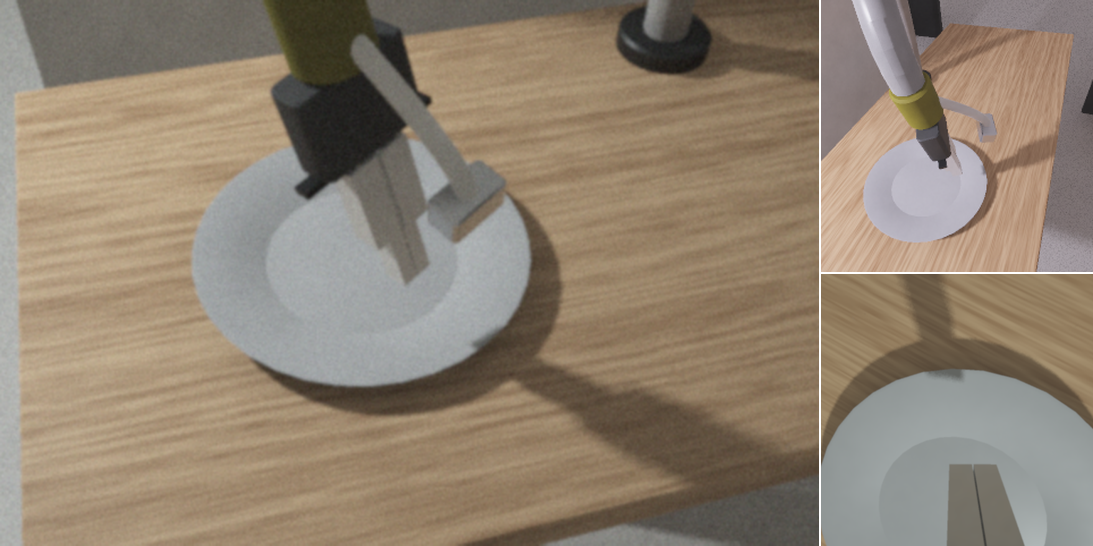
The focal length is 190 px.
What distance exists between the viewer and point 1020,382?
5.40 inches

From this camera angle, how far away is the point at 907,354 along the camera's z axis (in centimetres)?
16.3

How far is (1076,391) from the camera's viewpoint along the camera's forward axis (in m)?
0.149

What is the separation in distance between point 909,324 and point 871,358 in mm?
46

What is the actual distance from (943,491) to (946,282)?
0.569 ft

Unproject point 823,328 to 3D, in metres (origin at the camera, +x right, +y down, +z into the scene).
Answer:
(-0.123, -0.075, 0.171)

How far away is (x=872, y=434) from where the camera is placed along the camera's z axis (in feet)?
0.542

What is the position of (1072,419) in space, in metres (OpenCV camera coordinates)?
(0.078, 0.006, 0.136)

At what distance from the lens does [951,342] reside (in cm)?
15.7

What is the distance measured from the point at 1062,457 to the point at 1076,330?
0.092m

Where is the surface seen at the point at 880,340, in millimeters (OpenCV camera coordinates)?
(-67, -60, 165)

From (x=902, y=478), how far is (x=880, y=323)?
13.8 cm

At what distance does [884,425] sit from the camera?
0.163m

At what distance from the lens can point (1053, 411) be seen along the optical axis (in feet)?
0.453

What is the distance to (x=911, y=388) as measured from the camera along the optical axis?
0.150m

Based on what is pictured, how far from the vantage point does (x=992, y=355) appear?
0.154 metres
